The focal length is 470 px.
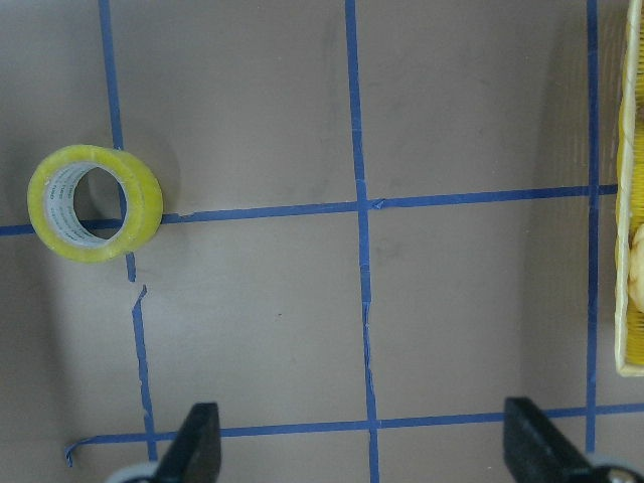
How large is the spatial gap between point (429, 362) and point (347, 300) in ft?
0.361

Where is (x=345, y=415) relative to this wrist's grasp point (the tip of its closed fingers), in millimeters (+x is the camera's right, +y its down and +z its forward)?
(12, 128, 343)

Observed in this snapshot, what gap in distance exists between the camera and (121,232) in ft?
1.422

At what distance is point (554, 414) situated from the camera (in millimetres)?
502

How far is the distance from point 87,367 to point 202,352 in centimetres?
12.6

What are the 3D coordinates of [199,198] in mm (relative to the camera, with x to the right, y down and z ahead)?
(-127, -46, 479)

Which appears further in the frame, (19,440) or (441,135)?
(19,440)

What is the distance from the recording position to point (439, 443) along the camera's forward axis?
1.662 feet

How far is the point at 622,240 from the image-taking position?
409mm

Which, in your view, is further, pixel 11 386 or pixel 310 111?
pixel 11 386

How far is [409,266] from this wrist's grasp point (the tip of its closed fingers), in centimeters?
33.4

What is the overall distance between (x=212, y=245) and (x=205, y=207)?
0.039 metres

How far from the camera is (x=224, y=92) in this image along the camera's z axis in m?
0.465

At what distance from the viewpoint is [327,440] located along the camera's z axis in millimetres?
508

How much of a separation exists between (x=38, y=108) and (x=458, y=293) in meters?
0.468

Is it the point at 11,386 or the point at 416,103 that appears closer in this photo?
the point at 416,103

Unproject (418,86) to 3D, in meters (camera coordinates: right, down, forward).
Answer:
(0.094, -0.156, 0.462)

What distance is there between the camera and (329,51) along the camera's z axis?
0.459 meters

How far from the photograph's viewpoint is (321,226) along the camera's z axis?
48.0 centimetres

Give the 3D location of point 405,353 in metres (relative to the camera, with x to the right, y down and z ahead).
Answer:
(0.086, 0.117, 0.495)

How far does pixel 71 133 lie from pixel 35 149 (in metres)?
0.042

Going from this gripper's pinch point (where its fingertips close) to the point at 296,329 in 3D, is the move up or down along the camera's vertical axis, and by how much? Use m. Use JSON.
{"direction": "down", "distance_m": 0.033}

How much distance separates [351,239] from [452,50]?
0.211 metres

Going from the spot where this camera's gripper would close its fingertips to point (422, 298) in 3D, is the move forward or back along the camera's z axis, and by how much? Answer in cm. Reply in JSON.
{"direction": "forward", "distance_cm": 32.8}

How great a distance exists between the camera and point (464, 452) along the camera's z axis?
1.664 feet
